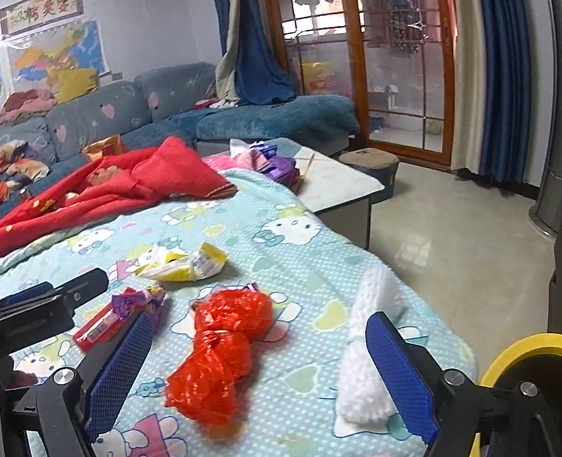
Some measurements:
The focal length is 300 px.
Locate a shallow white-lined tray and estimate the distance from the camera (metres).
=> no shallow white-lined tray visible
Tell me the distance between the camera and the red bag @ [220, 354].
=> 0.22 meters
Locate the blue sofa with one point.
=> [164, 111]
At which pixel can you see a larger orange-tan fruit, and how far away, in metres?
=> larger orange-tan fruit not found
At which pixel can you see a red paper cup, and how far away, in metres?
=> no red paper cup in view
